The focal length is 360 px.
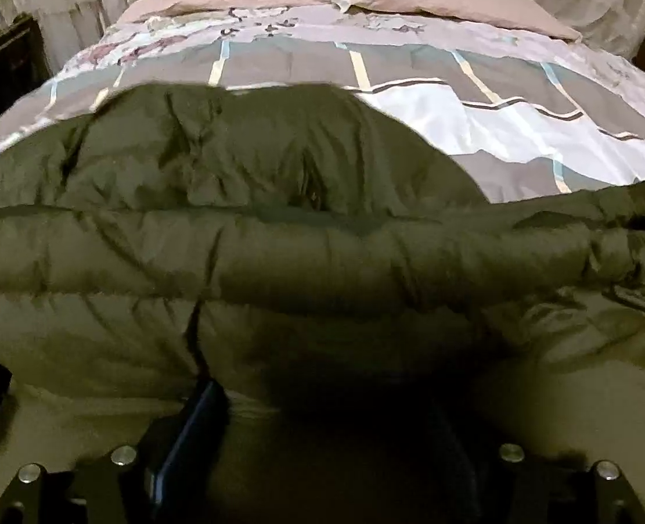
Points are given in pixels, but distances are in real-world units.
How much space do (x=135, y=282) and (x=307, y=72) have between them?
44.3 centimetres

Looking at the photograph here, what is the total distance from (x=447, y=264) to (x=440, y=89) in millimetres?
393

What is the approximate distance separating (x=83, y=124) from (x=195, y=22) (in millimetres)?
812

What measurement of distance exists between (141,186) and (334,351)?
8.6cm

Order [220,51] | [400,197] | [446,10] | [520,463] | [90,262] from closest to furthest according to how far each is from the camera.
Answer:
[520,463]
[90,262]
[400,197]
[220,51]
[446,10]

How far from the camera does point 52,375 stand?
0.09 m

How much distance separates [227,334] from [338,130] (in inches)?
3.42

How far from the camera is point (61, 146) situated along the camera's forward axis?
5.05 inches

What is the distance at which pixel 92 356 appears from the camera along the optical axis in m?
0.09

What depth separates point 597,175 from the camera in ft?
1.04

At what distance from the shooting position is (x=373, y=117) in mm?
143

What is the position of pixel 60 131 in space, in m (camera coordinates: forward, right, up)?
(0.137, -0.132, 0.070)

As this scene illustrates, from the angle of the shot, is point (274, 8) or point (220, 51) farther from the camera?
point (274, 8)

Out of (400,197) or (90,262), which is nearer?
(90,262)

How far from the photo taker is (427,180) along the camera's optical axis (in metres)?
0.13

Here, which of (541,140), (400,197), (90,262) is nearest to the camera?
(90,262)

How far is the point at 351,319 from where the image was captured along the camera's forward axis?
3.80 inches

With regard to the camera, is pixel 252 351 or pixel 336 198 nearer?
pixel 252 351

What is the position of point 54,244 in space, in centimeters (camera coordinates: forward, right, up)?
(8.6, -8.1, 0.7)

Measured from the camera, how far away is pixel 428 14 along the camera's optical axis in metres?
0.71

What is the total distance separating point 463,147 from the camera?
12.80 inches

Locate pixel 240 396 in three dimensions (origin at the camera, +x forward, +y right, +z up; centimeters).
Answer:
(9.9, -2.4, -3.9)
